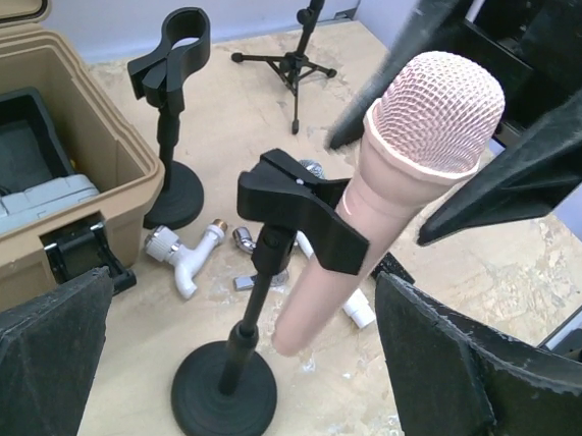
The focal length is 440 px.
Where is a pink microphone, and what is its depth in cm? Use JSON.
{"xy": [430, 122], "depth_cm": 15.7}
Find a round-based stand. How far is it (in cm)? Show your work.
Pixel: (223, 422)
Opposite edges: (171, 394), (276, 394)
Span in the image = 276 - 171 = 105 px
Physical span ≈ 11.0 cm
Distance from the camera = focal length × physical span / span in the image = 440 × 11.0 / 105 = 46.1 cm
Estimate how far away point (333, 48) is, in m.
0.891
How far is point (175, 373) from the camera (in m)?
0.463
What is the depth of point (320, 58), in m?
0.861
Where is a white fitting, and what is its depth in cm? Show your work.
Pixel: (166, 249)
Opposite edges: (152, 232), (205, 261)
Span in the image = √((205 - 152)² + (261 - 232)²) = 60 px
Physical span ≈ 7.1 cm
Distance from the camera = focal length × physical span / span in the image = 440 × 7.1 / 60 = 52.1 cm
